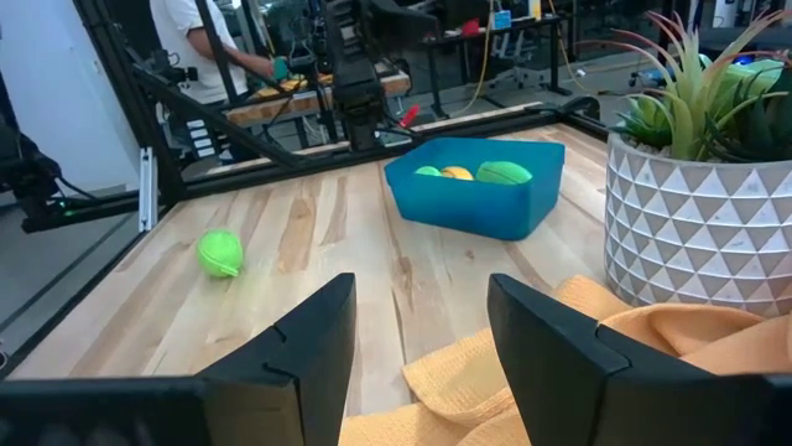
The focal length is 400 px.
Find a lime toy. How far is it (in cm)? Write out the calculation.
Pixel: (220, 255)
Opposite edges: (197, 253), (243, 253)
Apparent size = 243 - 197 = 46 px
True size ≈ 4.9 cm
Distance from the camera = focal length · true size / apparent size = 400 · 4.9 / 46 = 42.6 cm
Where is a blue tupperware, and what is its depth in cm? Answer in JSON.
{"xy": [499, 211], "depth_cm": 40.7}
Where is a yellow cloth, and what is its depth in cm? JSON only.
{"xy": [733, 342], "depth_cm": 22.7}
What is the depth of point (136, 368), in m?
0.345
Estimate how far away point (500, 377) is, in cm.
25.5
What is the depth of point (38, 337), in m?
0.416
